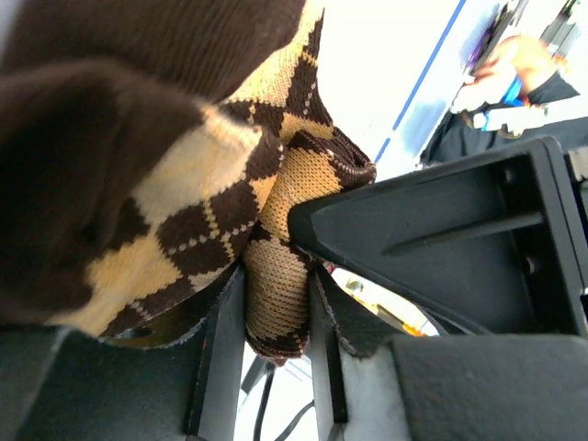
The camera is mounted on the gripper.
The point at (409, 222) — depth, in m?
0.123 metres
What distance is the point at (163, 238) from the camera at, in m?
0.093 metres
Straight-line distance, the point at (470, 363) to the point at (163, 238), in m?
0.079 metres
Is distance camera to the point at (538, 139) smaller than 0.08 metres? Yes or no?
no
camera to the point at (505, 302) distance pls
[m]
0.123 metres
